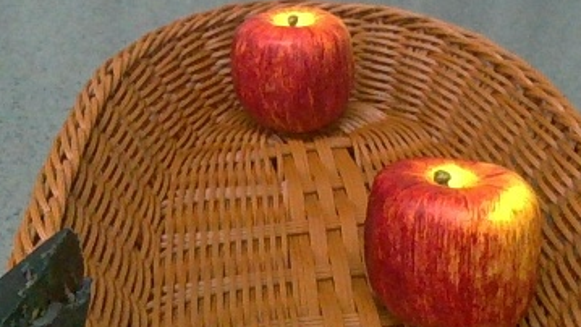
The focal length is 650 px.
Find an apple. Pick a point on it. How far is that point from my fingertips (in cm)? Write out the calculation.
Where the fingertips would meet: at (348, 217), depth ≈ 10.2 cm
Apple: at (453, 227), depth ≈ 22.7 cm
Ahead = object depth − fingertip depth = 22.7 − 10.2 = 12.5 cm
Right of the fingertips ≈ 5.0 cm
Down from the fingertips ≈ 2.6 cm
Distance = √(ahead² + right² + down²) = √(12.5² + 5.0² + 2.6²) = 13.7 cm
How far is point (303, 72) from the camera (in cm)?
34.3
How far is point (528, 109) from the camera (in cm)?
32.9
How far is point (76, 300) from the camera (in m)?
0.086
